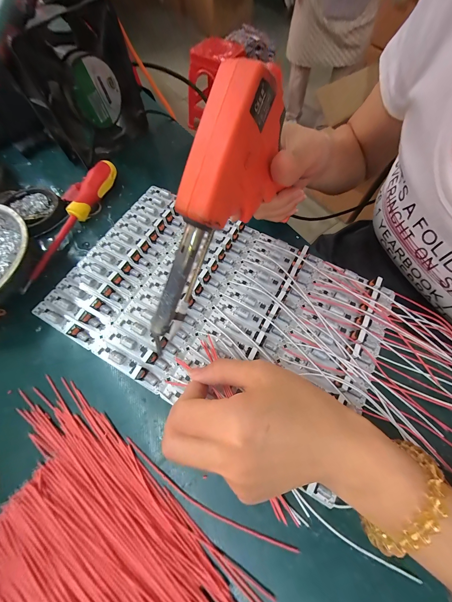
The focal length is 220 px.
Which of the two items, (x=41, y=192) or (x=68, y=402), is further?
(x=41, y=192)

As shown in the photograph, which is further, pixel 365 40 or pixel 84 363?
pixel 365 40

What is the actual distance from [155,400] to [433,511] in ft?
0.594

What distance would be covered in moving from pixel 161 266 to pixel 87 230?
10.6 centimetres

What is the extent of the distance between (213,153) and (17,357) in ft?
0.780

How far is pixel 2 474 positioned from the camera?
162 millimetres

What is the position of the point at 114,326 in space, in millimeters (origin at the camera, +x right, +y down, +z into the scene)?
(-105, 24, 206)

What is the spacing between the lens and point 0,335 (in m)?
0.206

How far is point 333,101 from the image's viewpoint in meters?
0.993

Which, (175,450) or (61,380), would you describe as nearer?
(175,450)

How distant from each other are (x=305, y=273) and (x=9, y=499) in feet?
0.979

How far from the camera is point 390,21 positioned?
104.3cm

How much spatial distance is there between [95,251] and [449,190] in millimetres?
335

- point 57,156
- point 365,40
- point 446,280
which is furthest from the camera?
point 365,40

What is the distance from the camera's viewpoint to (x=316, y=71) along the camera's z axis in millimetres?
1054

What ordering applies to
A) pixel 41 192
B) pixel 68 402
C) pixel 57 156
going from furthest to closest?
pixel 57 156 → pixel 41 192 → pixel 68 402

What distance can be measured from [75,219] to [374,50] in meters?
1.743

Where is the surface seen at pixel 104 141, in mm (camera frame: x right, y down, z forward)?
(-172, -226, 310)

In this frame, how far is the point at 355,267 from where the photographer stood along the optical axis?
1.254ft

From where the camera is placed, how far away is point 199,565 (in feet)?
0.467

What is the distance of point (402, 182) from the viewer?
22.7 cm

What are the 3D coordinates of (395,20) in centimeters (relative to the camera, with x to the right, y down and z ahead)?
(80.3, -132.8, 103.7)

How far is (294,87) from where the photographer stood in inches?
44.15
